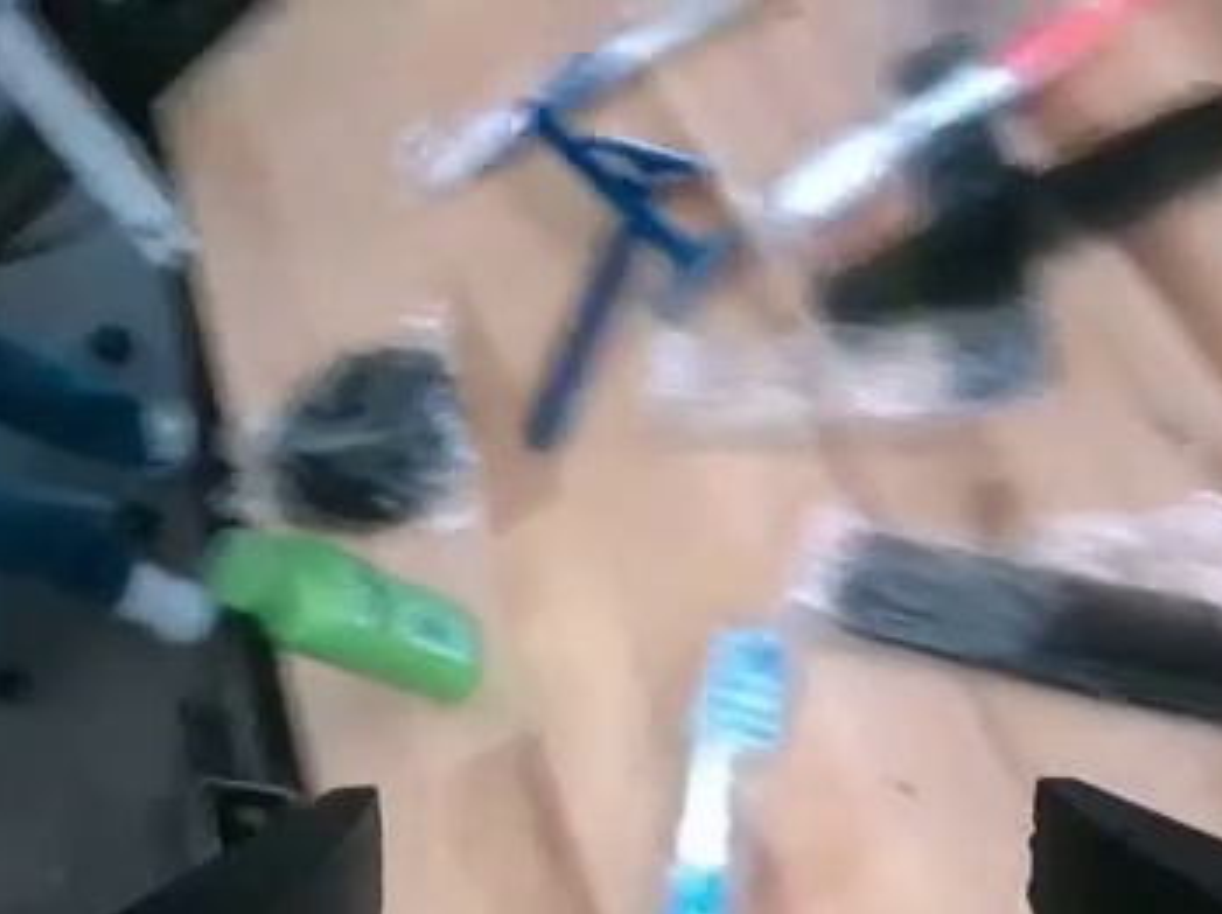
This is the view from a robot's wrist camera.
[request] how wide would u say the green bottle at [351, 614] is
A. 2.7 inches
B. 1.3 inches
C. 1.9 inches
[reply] B. 1.3 inches
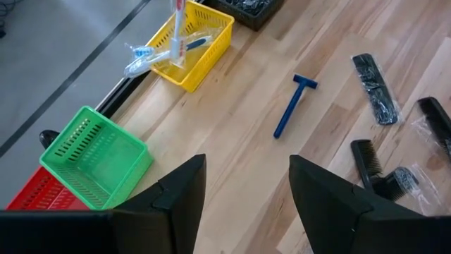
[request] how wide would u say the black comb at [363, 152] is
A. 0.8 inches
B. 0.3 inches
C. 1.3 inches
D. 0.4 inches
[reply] C. 1.3 inches
